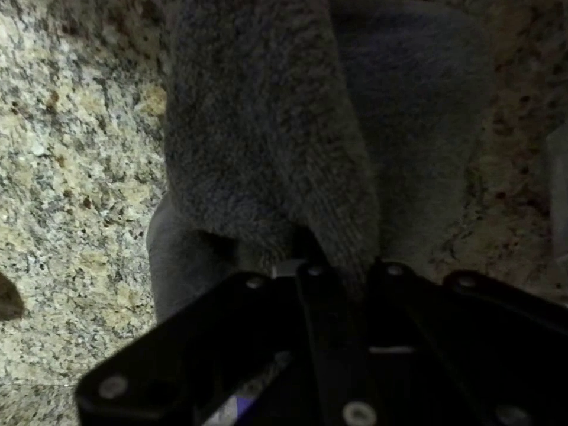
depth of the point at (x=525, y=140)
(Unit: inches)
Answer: 12 inches.
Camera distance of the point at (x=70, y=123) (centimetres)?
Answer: 30 centimetres.
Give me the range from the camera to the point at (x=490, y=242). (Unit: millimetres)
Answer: 362 millimetres.
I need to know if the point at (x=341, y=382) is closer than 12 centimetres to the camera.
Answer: Yes.
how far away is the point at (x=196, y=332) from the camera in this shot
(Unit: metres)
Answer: 0.10 metres.
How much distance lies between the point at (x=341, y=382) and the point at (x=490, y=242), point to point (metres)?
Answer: 0.32 metres.
